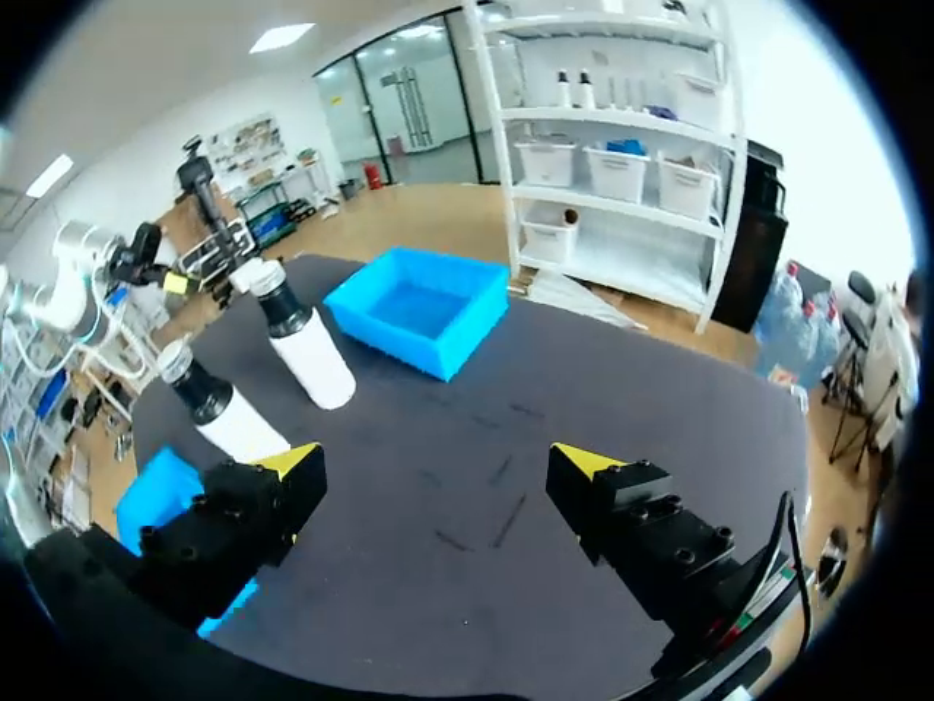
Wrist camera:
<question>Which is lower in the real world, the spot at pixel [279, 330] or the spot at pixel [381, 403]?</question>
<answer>The spot at pixel [381, 403].</answer>
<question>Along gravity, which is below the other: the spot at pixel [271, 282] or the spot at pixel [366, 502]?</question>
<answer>The spot at pixel [366, 502].</answer>
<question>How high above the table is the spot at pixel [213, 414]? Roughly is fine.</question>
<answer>13 cm.</answer>
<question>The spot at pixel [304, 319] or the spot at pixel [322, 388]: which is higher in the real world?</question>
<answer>The spot at pixel [304, 319].</answer>
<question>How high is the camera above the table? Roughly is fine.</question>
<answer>30 cm.</answer>
